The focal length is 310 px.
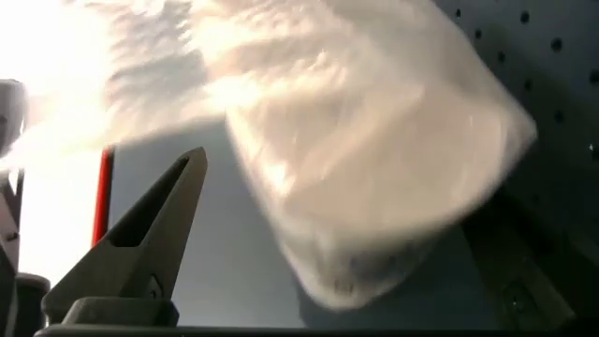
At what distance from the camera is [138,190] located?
0.244 metres

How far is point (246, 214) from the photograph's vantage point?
227 millimetres

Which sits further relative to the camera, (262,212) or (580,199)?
(262,212)

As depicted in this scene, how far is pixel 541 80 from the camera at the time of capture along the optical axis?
0.147 meters

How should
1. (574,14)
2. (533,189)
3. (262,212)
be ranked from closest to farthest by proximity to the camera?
(574,14) < (533,189) < (262,212)

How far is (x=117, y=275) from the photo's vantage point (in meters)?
0.070

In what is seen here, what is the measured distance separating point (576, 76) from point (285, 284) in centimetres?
18.4

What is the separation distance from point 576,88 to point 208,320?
0.227 metres

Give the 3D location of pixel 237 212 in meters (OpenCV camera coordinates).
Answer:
(-0.047, 0.033, 0.229)

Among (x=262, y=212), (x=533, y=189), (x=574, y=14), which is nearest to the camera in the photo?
(x=574, y=14)

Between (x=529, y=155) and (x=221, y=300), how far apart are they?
7.86 inches

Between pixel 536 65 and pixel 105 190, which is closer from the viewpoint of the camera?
pixel 536 65

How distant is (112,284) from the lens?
2.67 inches

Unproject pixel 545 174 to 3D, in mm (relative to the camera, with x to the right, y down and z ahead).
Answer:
(125, 3, 157)

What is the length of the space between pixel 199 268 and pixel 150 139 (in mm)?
131

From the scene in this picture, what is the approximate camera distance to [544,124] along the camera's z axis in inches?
5.95

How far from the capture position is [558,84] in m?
0.139

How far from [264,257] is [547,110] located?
18.0 centimetres

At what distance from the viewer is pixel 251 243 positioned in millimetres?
216

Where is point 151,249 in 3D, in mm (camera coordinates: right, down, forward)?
(-39, 21, 79)

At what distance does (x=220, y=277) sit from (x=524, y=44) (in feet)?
0.718

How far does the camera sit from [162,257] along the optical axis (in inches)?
3.41

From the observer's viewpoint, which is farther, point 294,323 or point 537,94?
point 294,323
